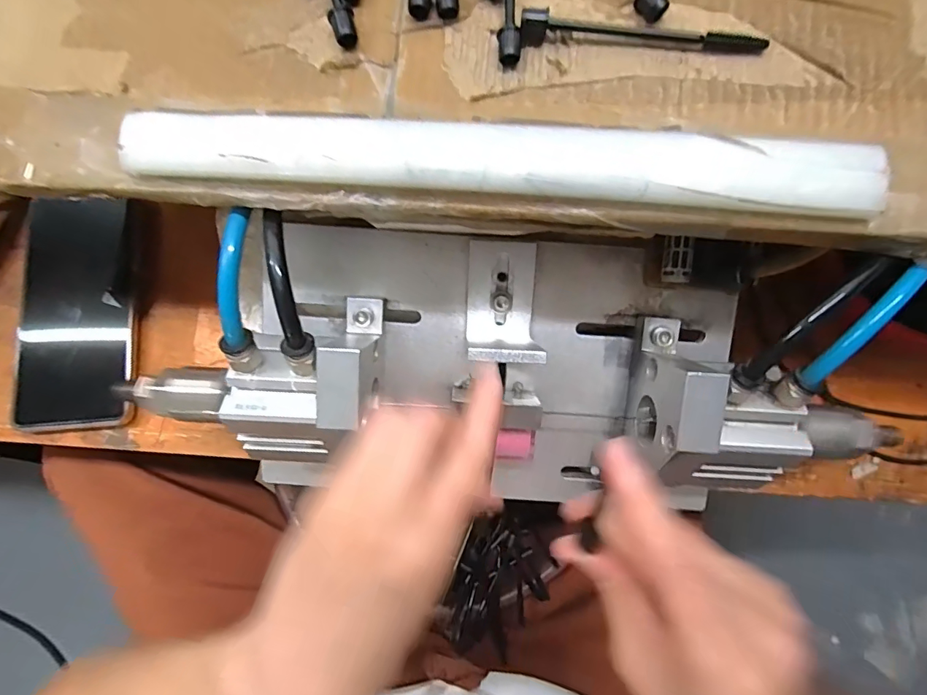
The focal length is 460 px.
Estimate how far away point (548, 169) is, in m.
0.172
